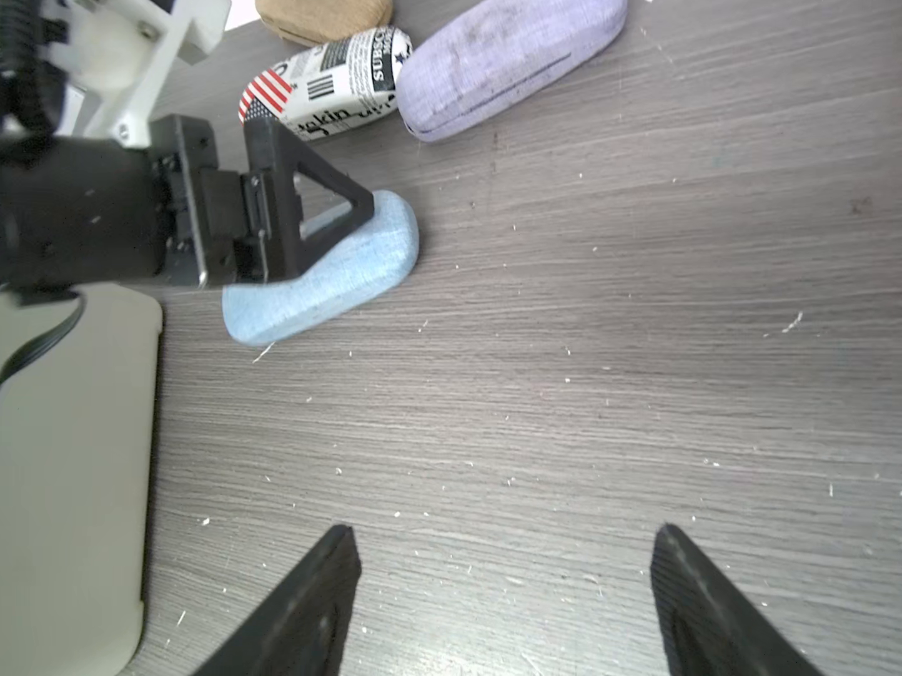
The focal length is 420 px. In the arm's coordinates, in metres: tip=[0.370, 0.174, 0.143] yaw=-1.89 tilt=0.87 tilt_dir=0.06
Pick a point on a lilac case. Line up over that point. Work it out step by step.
Lilac case: pixel (542, 24)
Going straight down, the gripper lands at: (615, 499)
Gap right in the picture ≈ -0.017 m
Gap up in the picture ≈ 0.246 m
Picture right, in the arm's axes = (cos(yaw), sin(yaw)) = (cos(-1.89), sin(-1.89)) = (-0.314, -0.949)
Picture up, in the arm's axes = (-sin(yaw), cos(yaw)) = (0.949, -0.314)
Move = gap right × picture right + gap up × picture up = -0.017 × (-0.314, -0.949) + 0.246 × (0.949, -0.314) = (0.239, -0.061) m
Goal = tip + move = (0.370, 0.174) + (0.239, -0.061) = (0.609, 0.113) m
Distance to move = √(0.239² + (-0.061)²) = 0.247 m
Already lined up (within 0.02 m)? 0.247 ≥ 0.02, so no
